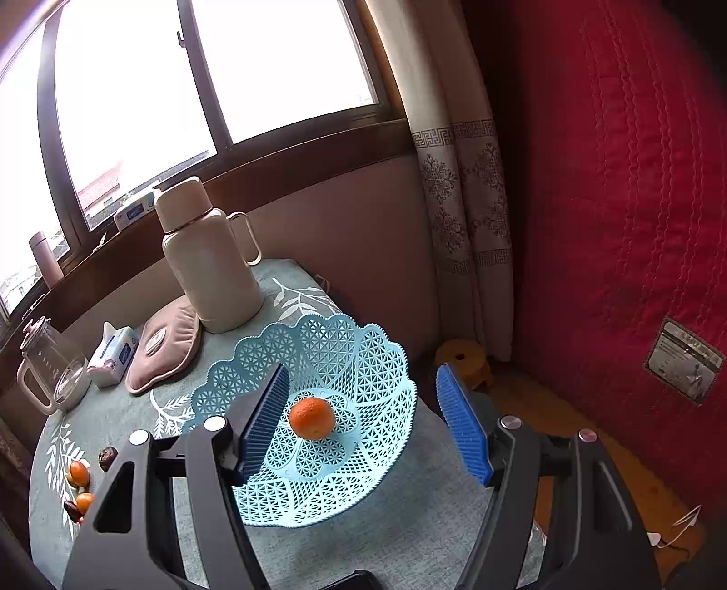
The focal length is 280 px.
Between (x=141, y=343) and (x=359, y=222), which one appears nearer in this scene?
(x=141, y=343)

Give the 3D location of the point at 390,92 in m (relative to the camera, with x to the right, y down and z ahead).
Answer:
(0.098, -0.656, 0.709)

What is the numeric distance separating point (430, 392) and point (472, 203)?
2.293 ft

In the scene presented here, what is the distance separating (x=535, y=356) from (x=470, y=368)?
261 mm

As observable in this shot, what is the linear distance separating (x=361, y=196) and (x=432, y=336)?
2.089ft

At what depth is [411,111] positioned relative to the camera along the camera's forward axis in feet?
2.09

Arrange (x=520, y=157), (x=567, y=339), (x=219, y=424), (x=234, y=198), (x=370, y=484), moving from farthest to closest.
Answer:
(x=567, y=339) → (x=520, y=157) → (x=234, y=198) → (x=370, y=484) → (x=219, y=424)

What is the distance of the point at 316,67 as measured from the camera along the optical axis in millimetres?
631

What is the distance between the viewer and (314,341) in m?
0.29

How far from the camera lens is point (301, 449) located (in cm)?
22.2

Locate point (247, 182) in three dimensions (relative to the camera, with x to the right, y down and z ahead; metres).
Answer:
(-0.267, -0.275, 0.584)

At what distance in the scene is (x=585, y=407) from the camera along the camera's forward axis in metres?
0.68

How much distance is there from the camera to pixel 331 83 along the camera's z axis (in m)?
0.68

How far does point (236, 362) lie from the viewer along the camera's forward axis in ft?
0.91

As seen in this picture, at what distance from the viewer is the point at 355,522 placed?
15.5 cm

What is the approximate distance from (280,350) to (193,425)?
12.8 centimetres
